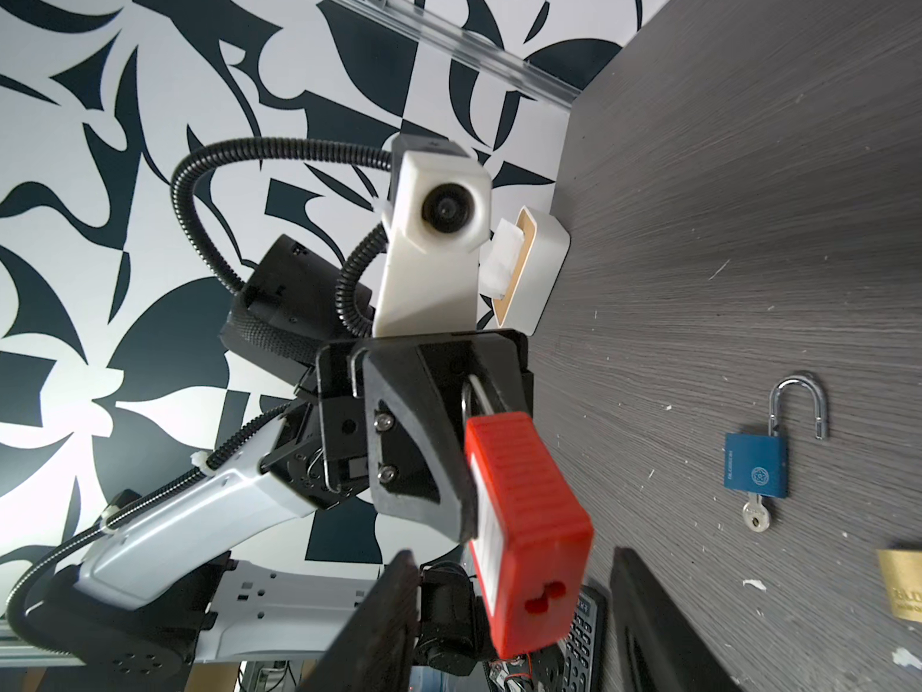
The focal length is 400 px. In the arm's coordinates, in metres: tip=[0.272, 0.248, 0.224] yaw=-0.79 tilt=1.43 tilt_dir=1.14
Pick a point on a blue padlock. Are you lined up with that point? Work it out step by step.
Blue padlock: at (755, 457)
Spot straight below the gripper: (511, 569)
Gap right in the picture ≈ -0.060 m (measured parallel to the ground, though from here the point appears right of the landing spot)
Gap up in the picture ≈ 0.089 m
Picture right, in the arm's axes = (cos(yaw), sin(yaw)) = (cos(-0.79), sin(-0.79)) = (0.704, -0.710)
Picture up, in the arm's axes = (-sin(yaw), cos(yaw)) = (0.710, 0.704)
Move = gap right * picture right + gap up * picture up = -0.060 * (0.704, -0.710) + 0.089 * (0.710, 0.704) = (0.021, 0.105) m
Target = tip + move = (0.272, 0.248) + (0.021, 0.105) = (0.293, 0.353) m
Length of the move = sqrt(0.021^2 + 0.105^2) = 0.107 m
Lined up (within 0.02 m)? 0.107 >= 0.02, so no
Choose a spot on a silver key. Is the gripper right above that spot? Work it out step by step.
Silver key: at (755, 516)
Spot straight below the gripper: (511, 569)
Gap right in the picture ≈ -0.080 m (measured parallel to the ground, though from here the point appears right of the landing spot)
Gap up in the picture ≈ 0.063 m
Picture right, in the arm's axes = (cos(yaw), sin(yaw)) = (cos(-0.79), sin(-0.79)) = (0.704, -0.710)
Picture up, in the arm's axes = (-sin(yaw), cos(yaw)) = (0.710, 0.704)
Move = gap right * picture right + gap up * picture up = -0.080 * (0.704, -0.710) + 0.063 * (0.710, 0.704) = (-0.012, 0.101) m
Target = tip + move = (0.272, 0.248) + (-0.012, 0.101) = (0.260, 0.349) m
Length of the move = sqrt((-0.012)^2 + 0.101^2) = 0.102 m
Lined up (within 0.02 m)? 0.102 >= 0.02, so no
